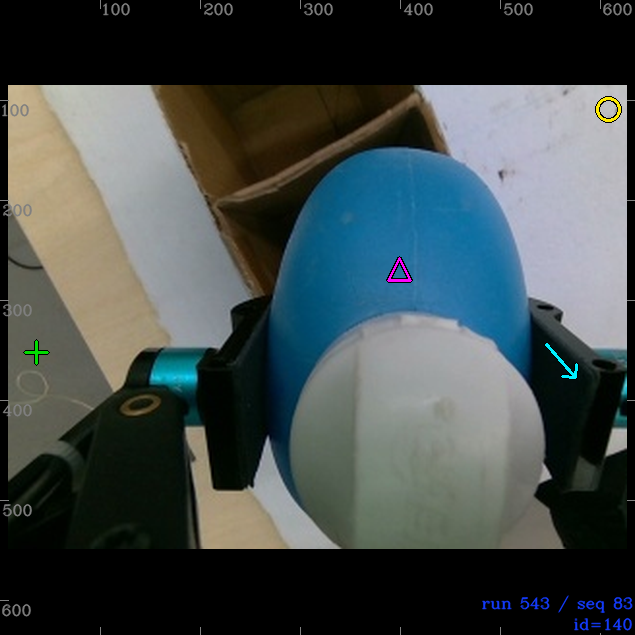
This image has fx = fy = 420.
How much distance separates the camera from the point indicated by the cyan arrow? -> 74 millimetres.
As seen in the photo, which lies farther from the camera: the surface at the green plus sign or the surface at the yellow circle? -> The surface at the green plus sign.
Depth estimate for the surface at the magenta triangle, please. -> 79 millimetres.
